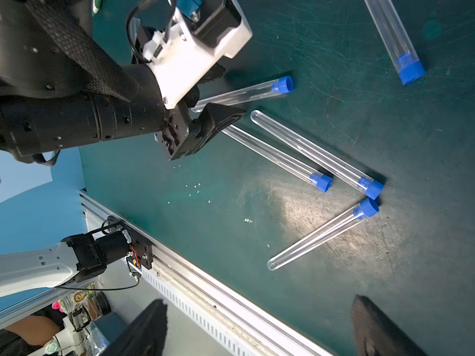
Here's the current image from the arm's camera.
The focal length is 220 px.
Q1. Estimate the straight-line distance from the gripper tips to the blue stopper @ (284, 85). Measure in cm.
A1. 20.4 centimeters

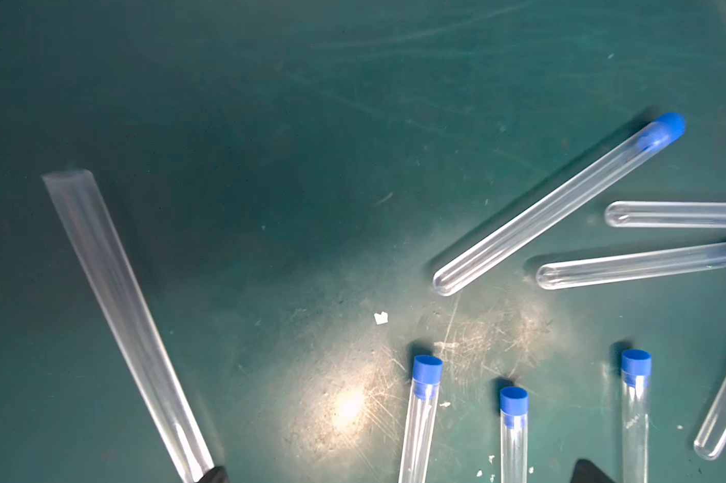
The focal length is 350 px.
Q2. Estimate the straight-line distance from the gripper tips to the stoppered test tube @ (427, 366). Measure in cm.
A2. 8.9 centimeters

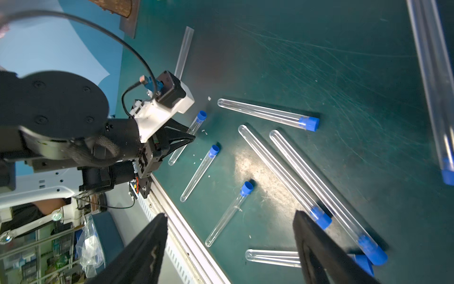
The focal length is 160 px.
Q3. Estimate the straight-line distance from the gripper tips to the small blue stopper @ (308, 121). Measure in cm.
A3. 14.9 centimeters

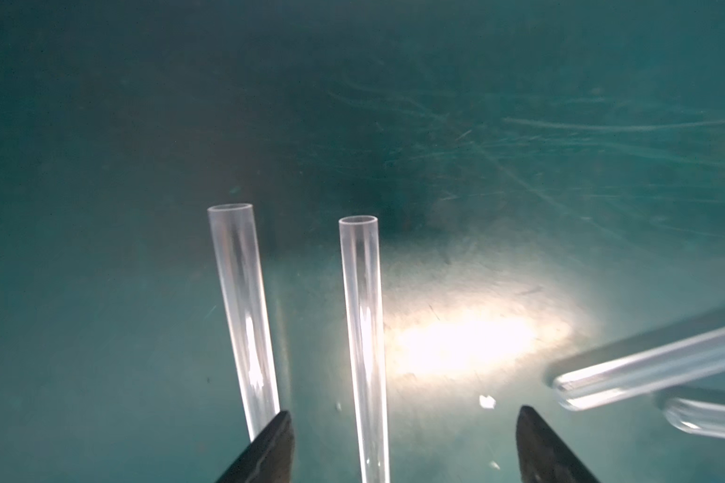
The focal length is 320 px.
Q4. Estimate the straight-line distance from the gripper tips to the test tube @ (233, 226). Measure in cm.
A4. 9.5 centimeters

